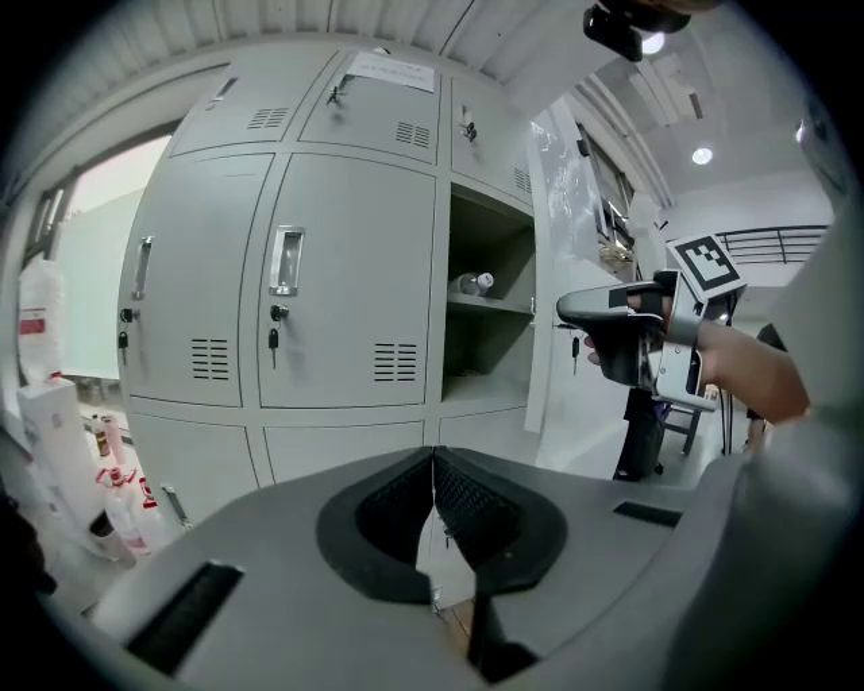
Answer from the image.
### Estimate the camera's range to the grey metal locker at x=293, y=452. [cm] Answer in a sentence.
The camera sees the grey metal locker at x=293, y=452 at a depth of 26.5cm.

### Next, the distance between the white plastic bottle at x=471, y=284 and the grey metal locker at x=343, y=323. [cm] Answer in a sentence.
The white plastic bottle at x=471, y=284 and the grey metal locker at x=343, y=323 sit about 28.1cm from each other.

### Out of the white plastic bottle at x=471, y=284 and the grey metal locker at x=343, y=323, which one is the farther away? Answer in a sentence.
Out of the white plastic bottle at x=471, y=284 and the grey metal locker at x=343, y=323, the one further from the camera is the white plastic bottle.

